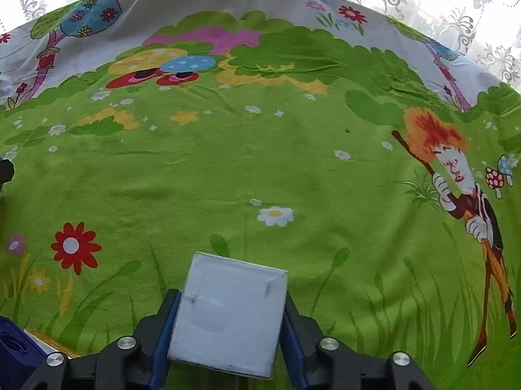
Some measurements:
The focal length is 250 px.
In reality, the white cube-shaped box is 4.0 cm wide.
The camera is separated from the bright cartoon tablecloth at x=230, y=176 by 15.7 cm.
